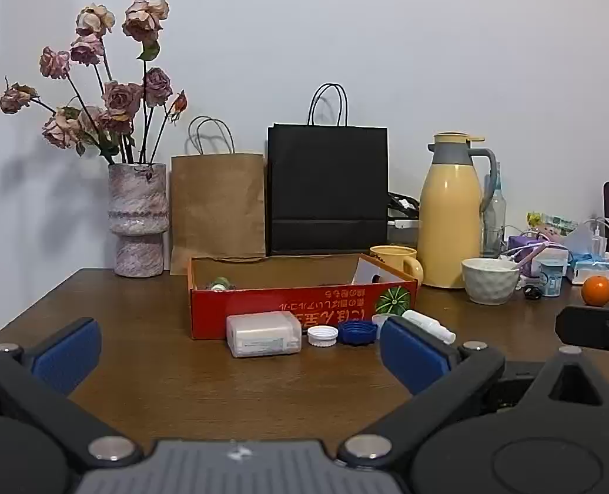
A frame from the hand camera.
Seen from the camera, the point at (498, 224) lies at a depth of 1069 mm.
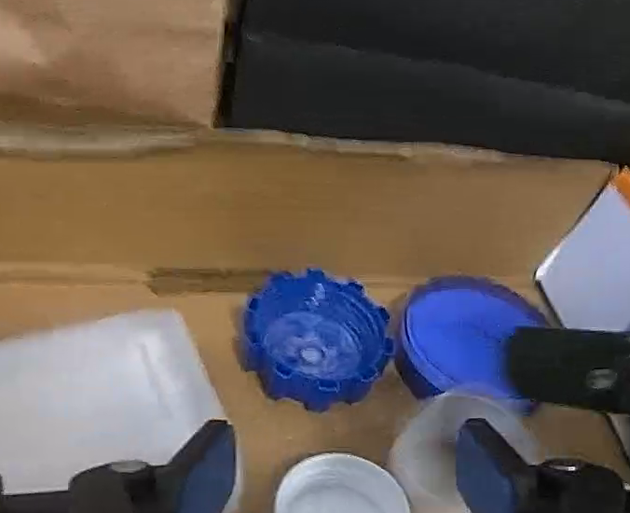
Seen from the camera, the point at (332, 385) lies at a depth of 232 mm.
